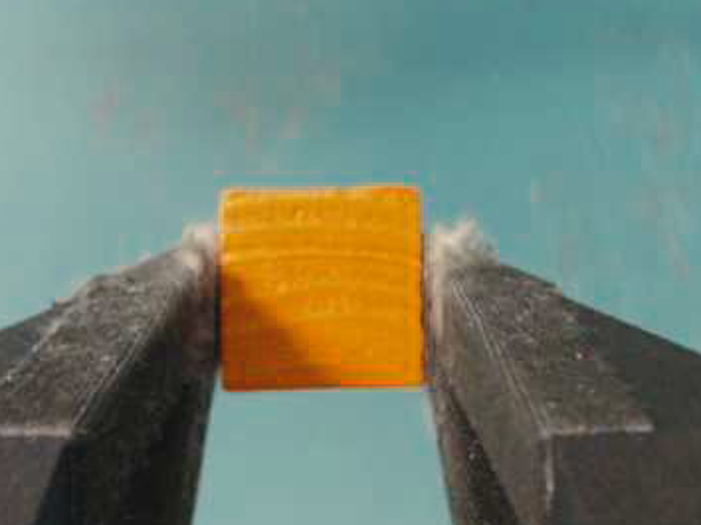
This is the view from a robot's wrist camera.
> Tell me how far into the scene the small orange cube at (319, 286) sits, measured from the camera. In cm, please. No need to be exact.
About 14cm.
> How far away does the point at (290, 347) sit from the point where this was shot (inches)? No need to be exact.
About 5in.
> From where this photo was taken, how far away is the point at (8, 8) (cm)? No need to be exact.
About 30cm.
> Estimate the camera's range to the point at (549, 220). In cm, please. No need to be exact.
About 30cm.
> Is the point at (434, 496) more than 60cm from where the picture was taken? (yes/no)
No.
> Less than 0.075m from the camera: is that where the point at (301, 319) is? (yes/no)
No.
